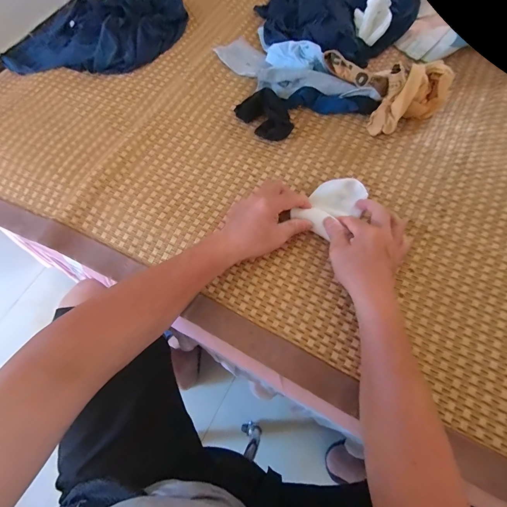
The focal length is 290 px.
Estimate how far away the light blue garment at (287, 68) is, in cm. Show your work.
Edge pixels: (213, 50), (380, 99)
True size: about 33.8 cm
Apparent size = sqrt((380 - 213)^2 + (99 - 50)^2) = 174 px
Distance from the camera = focal length * true size / apparent size = 290 * 33.8 / 174 = 56.3 cm
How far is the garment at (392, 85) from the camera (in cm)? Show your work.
Edge pixels: (325, 63), (455, 75)
True size: about 24.1 cm
Apparent size = sqrt((455 - 325)^2 + (75 - 63)^2) = 131 px
Distance from the camera = focal length * true size / apparent size = 290 * 24.1 / 131 = 53.4 cm
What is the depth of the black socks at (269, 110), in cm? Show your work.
Edge pixels: (246, 98), (288, 136)
True size: about 10.3 cm
Apparent size = sqrt((288 - 246)^2 + (136 - 98)^2) = 57 px
Distance from the camera = focal length * true size / apparent size = 290 * 10.3 / 57 = 52.4 cm
